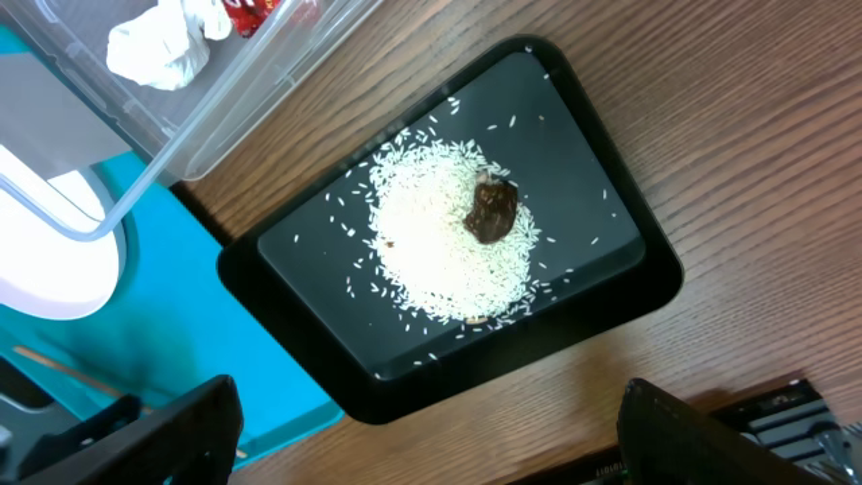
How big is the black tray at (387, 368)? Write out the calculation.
True span ≈ 27.5 cm
Opposite edges: (280, 342), (617, 154)
Apparent span = √((617 - 280)² + (342 - 154)²) = 386 px
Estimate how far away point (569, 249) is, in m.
0.305
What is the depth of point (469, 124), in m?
0.278
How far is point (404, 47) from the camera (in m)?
0.267
